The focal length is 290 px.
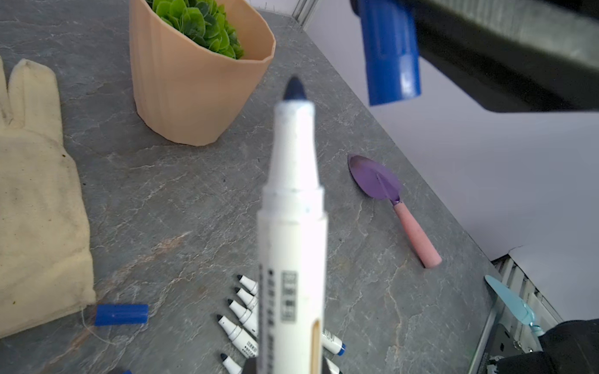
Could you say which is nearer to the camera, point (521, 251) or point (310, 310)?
point (310, 310)

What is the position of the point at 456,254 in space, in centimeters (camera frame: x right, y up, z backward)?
(26.9, -11.1, -51.9)

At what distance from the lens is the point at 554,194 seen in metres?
0.565

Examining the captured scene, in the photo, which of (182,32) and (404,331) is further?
(404,331)

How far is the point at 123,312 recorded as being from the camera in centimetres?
19.7

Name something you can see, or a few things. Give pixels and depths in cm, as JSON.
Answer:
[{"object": "white pen", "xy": [291, 268], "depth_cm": 5.2}, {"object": "blue pen cap", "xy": [388, 44], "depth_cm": 7.7}, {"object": "pink handle", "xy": [418, 236], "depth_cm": 44.2}]

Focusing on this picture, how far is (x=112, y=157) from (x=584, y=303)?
0.833m

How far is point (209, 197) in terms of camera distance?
30.8cm

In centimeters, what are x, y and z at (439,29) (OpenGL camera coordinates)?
(3.6, 3.8, -8.1)

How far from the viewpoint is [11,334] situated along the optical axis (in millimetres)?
162

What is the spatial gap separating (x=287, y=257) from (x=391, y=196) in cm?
43.7

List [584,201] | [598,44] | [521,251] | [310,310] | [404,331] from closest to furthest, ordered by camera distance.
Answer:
[310,310] < [598,44] < [404,331] < [584,201] < [521,251]

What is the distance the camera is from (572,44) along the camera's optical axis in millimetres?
76

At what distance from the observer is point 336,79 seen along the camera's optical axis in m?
0.673

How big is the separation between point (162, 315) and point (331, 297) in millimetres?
178

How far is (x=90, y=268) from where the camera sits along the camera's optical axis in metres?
0.202

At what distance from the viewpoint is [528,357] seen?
0.363 meters

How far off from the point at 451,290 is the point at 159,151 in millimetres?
448
